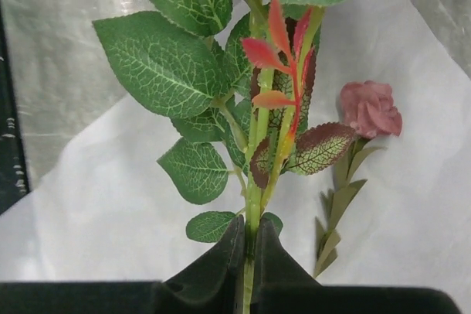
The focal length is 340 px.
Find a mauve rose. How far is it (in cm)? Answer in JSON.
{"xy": [372, 116], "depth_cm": 22.2}
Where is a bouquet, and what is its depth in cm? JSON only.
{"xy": [232, 89], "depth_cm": 11.7}
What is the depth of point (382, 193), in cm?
27.4
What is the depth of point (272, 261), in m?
0.094
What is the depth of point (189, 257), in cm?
28.2
